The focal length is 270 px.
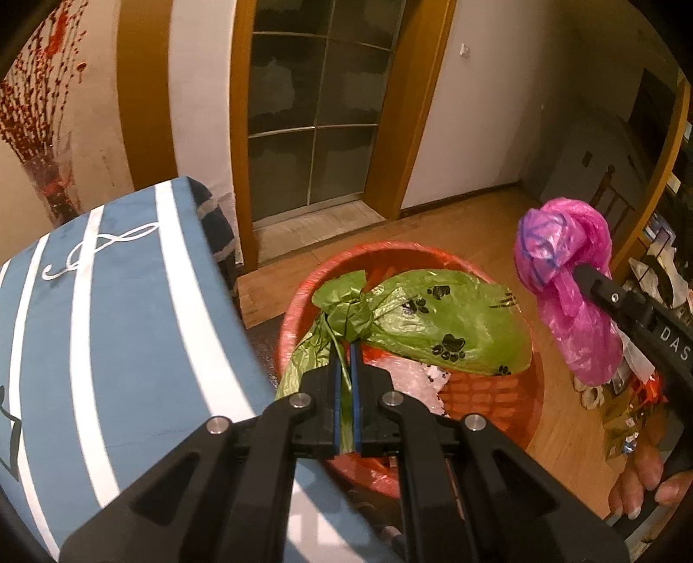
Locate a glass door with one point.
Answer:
[312, 121]

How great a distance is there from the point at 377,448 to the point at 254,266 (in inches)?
49.87

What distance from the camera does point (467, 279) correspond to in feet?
0.44

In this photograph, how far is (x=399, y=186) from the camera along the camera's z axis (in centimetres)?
148.5

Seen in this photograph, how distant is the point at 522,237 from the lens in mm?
129

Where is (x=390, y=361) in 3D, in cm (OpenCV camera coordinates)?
(6.0, 10.3, 33.6)

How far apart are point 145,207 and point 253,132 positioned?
3.125 feet

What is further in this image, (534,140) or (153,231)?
(534,140)

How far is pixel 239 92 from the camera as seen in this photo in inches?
24.79

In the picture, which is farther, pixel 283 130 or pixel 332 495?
pixel 283 130

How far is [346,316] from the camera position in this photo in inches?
4.38

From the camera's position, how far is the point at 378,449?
6.1 centimetres

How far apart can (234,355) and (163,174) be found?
31.29 inches

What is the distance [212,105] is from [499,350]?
91.3cm

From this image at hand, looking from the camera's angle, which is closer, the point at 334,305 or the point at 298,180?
the point at 334,305

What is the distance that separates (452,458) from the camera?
0.06 m

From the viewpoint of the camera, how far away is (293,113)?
1076 millimetres

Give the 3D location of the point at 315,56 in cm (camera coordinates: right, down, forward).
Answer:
(-13.8, -105.0, 89.6)
